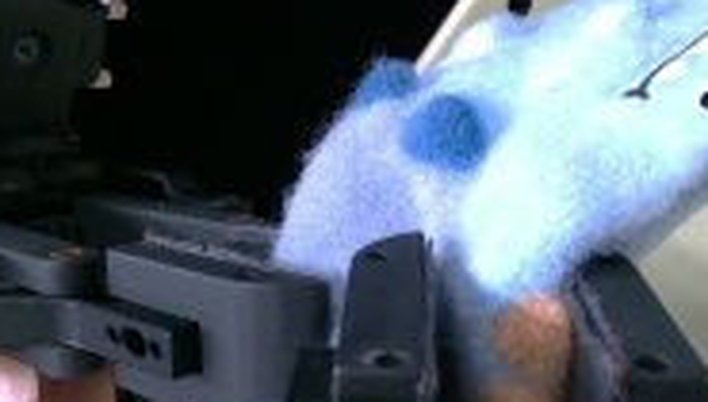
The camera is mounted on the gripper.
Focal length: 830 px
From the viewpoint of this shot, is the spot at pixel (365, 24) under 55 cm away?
no
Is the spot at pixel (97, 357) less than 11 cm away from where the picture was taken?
no
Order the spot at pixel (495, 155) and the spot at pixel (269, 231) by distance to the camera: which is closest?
The spot at pixel (495, 155), I think.
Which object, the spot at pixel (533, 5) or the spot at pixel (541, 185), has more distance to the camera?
The spot at pixel (533, 5), it's more distant.
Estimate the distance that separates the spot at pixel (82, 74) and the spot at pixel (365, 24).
That's roughly 70.4 cm.
